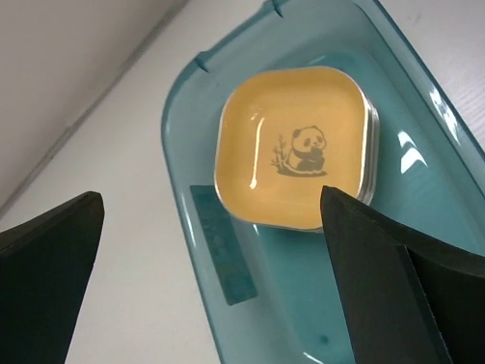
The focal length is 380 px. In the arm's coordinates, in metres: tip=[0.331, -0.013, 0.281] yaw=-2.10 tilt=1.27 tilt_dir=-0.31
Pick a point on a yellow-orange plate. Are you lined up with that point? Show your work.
Yellow-orange plate: at (295, 148)
Going straight down, the gripper lands at: (383, 241)
Offset right in the picture: about -0.052 m
Offset up in the picture: about 0.082 m
Picture right, in the arm's axes = (cos(yaw), sin(yaw)) = (cos(-2.10), sin(-2.10)) = (-0.505, -0.863)
Picture up, in the arm's axes = (-sin(yaw), cos(yaw)) = (0.863, -0.505)
Move = offset right * picture right + offset up * picture up = -0.052 * (-0.505, -0.863) + 0.082 * (0.863, -0.505) = (0.097, 0.003) m
Target = tip + move = (0.331, -0.013) + (0.097, 0.003) = (0.428, -0.010) m
Length of the move = sqrt(0.097^2 + 0.003^2) = 0.097 m
Lined up (within 0.02 m)? 0.097 >= 0.02, so no
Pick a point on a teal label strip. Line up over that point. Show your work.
Teal label strip: at (225, 244)
Going straight down, the gripper lands at: (383, 241)
Offset right in the picture: about -0.140 m
Offset up in the picture: about 0.002 m
Picture right, in the arm's axes = (cos(yaw), sin(yaw)) = (cos(-2.10), sin(-2.10)) = (-0.505, -0.863)
Picture up, in the arm's axes = (-sin(yaw), cos(yaw)) = (0.863, -0.505)
Move = offset right * picture right + offset up * picture up = -0.140 * (-0.505, -0.863) + 0.002 * (0.863, -0.505) = (0.072, 0.120) m
Target = tip + move = (0.331, -0.013) + (0.072, 0.120) = (0.403, 0.107) m
Length of the move = sqrt(0.072^2 + 0.120^2) = 0.140 m
Already lined up (within 0.02 m)? 0.140 >= 0.02, so no
